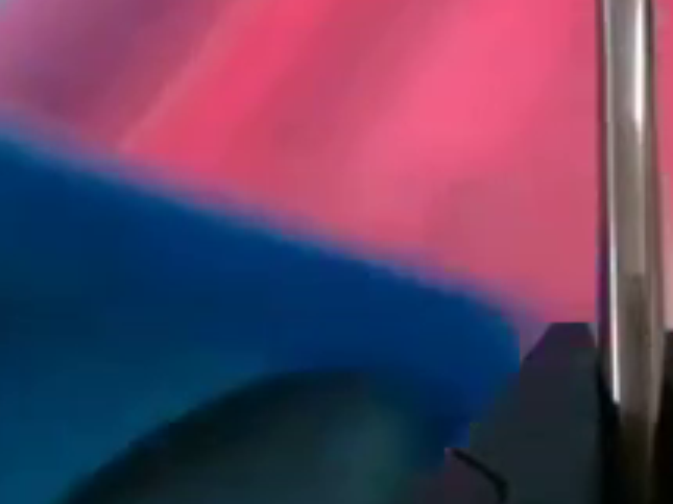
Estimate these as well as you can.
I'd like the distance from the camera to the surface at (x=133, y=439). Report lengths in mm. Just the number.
277
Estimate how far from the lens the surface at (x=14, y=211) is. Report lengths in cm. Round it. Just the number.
28
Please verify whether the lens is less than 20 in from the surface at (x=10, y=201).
Yes.
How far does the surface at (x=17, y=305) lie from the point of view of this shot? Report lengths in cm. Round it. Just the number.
30
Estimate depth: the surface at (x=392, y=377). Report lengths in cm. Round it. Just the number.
25
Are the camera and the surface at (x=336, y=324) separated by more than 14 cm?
Yes.
